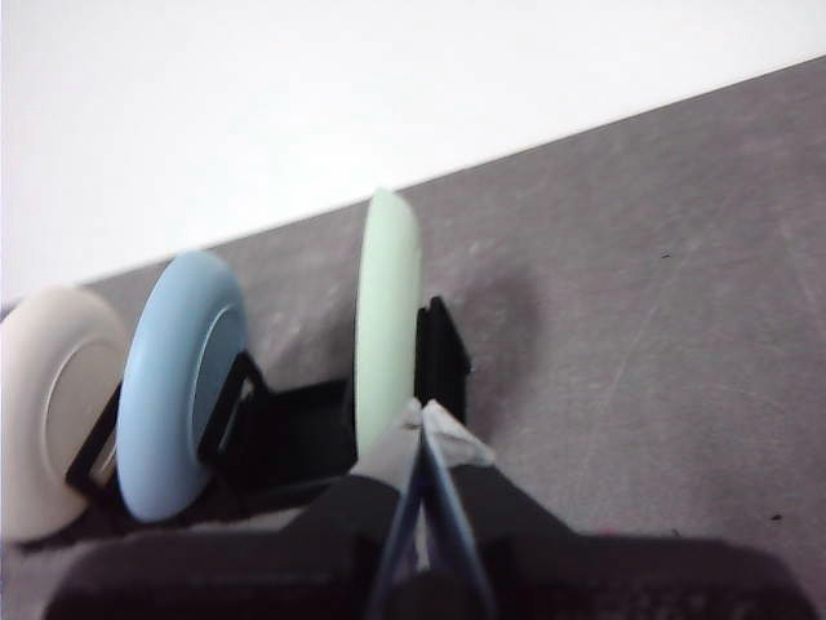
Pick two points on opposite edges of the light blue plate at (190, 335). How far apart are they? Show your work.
True span ≈ 18.5 cm
Opposite edges: (140, 520), (213, 254)
Span in pixels = √((213 - 140)² + (520 - 254)²) = 276 px
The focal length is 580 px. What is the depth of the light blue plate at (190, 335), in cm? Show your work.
Distance from the camera = focal length × true span / span in pixels = 580 × 18.5 / 276 = 38.9 cm
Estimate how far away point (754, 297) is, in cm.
43.6
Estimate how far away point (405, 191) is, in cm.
78.0
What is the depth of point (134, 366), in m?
0.341
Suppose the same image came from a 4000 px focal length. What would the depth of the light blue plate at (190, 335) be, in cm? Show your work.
Distance from the camera = focal length × true span / span in pixels = 4000 × 18.5 / 276 = 268.1 cm
